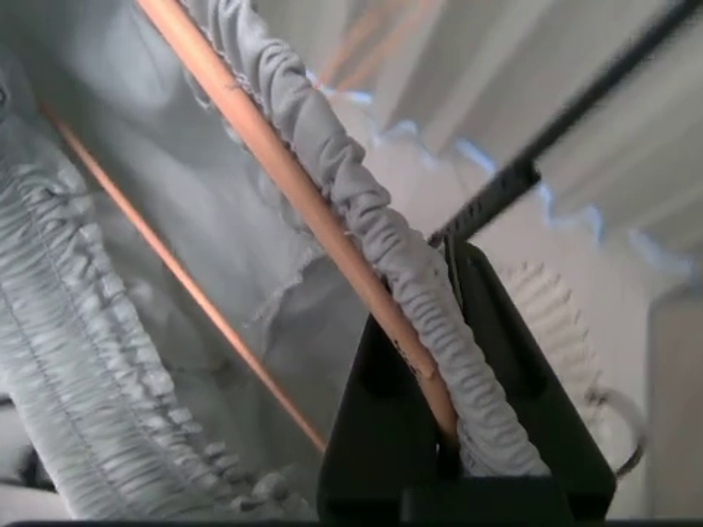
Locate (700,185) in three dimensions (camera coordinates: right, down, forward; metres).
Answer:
(0.905, -0.204, 1.142)

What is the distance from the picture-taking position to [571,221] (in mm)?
1464

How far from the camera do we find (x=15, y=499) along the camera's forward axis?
72.2cm

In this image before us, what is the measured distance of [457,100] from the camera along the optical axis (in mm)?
1207

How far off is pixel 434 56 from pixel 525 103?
0.877 ft

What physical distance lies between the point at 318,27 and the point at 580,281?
3.430ft

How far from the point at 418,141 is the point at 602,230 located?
66.4 cm

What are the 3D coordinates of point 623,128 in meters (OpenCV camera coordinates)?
(0.677, -0.338, 1.118)

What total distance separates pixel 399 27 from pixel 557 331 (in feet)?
2.640

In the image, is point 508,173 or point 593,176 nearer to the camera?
point 508,173

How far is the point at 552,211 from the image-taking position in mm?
1447

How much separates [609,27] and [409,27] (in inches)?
17.48

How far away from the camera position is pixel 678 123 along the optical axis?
101.3 cm

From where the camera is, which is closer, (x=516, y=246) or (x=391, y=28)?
(x=391, y=28)

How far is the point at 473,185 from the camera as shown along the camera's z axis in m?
1.400

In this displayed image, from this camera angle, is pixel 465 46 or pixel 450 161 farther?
pixel 450 161

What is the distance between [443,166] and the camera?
1401mm

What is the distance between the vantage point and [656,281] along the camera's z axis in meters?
1.481

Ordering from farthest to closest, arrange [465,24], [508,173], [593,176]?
[593,176], [465,24], [508,173]

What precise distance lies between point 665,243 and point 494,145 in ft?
2.187

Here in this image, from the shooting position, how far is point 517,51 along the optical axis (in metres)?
1.020

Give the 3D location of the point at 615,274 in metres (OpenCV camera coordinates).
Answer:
(0.849, 0.034, 1.447)

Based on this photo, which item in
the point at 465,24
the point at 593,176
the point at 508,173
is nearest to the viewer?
the point at 508,173
